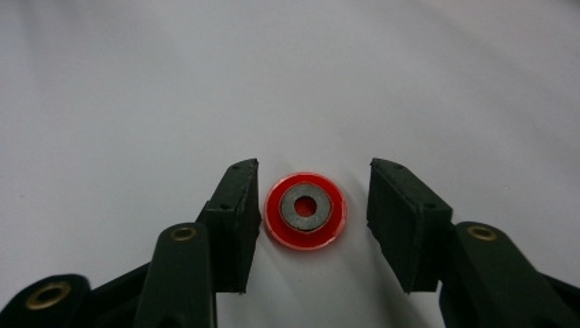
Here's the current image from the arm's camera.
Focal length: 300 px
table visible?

yes

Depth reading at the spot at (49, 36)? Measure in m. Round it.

0.17

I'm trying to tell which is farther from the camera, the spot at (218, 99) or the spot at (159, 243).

spot at (218, 99)

